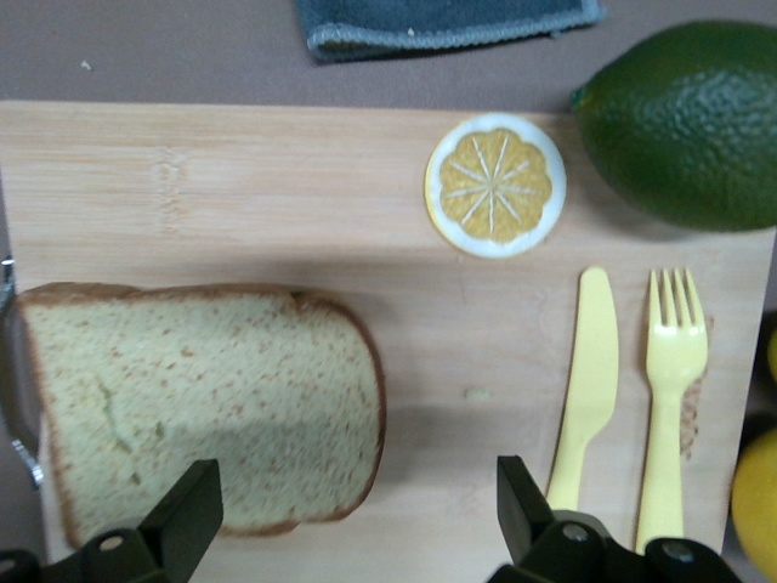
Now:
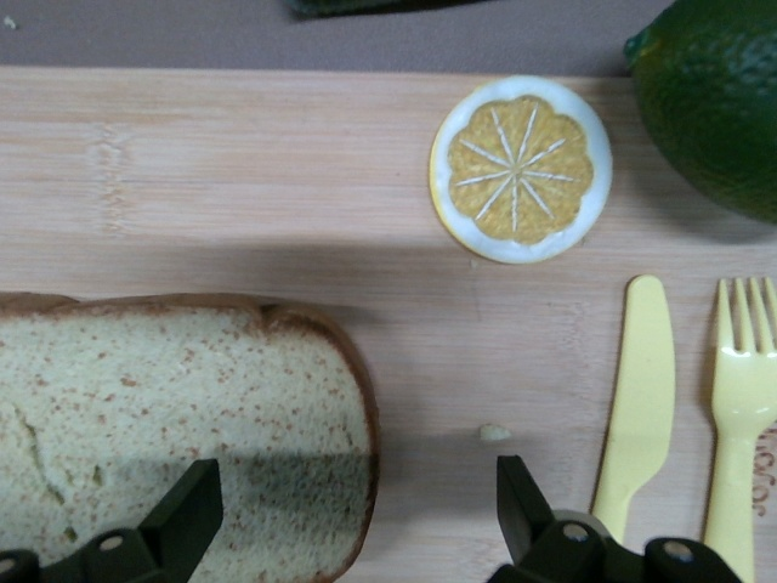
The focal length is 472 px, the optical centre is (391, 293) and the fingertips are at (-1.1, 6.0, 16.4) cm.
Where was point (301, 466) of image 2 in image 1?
[324, 420]
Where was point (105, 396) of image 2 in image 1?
[167, 365]
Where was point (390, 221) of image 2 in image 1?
[394, 225]
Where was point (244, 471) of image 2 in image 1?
[278, 425]
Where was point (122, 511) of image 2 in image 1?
[178, 459]
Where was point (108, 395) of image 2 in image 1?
[170, 364]
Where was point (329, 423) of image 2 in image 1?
[347, 384]
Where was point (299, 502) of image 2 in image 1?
[322, 449]
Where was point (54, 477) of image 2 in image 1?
[123, 432]
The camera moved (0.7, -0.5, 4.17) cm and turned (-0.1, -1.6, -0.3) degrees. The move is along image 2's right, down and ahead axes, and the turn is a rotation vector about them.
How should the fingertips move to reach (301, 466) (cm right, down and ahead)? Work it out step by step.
In image 1: (324, 420)
Lens distortion: small
With the camera's turn undone = (324, 420) rotated by (0.1, 1.6, 0.3) degrees = (337, 418)
Disparity in y = 418 - 466 = -48 px
Pixels from centre = 418 - 293 = 125 px
Depth = (focal length · move down - pixels from centre · move ahead) / disparity = (472 · (-0.5) - 125 · 4.17) / (-48) = (-236 - 521.25) / (-48) = -757.25 / (-48) = 15.8 cm
Right of the camera = (x - centre x) · depth / focal length = (301 - 391) · 15.8 / 472 = -3.0 cm
Down from the camera = (y - centre y) · depth / focal length = (466 - 293) · 15.8 / 472 = 5.8 cm
From the fingertips = (right, down, depth) - fingertips = (-3.0, 5.8, 15.8) - (-1.1, 6.0, 16.4) = (-1.9, -0.2, -0.6) cm
If I closed now, would that point be between the fingertips? yes
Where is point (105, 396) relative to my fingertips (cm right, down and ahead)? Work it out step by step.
In image 1: (167, 365)
Lens distortion: small
With the camera's turn undone = (167, 365) rotated by (0.1, 1.6, 0.3) degrees = (183, 362)
Disparity in x = 183 - 105 = 78 px
Pixels from centre = 183 - 391 = -208 px
Depth = (focal length · move right - pixels from centre · move ahead) / disparity = (472 · 0.7 - (-208) · 4.17) / 78 = (330.4 - (-867.36)) / 78 = 1197.76 / 78 = 15.4 cm
Right of the camera ≈ -9.5 cm
Down from the camera ≈ 3.4 cm
From the fingertips = (right, down, depth) - fingertips = (-9.5, 3.4, 15.4) - (-1.1, 6.0, 16.4) = (-8.4, -2.6, -1.0) cm
If I closed now, would that point be between the fingertips? no
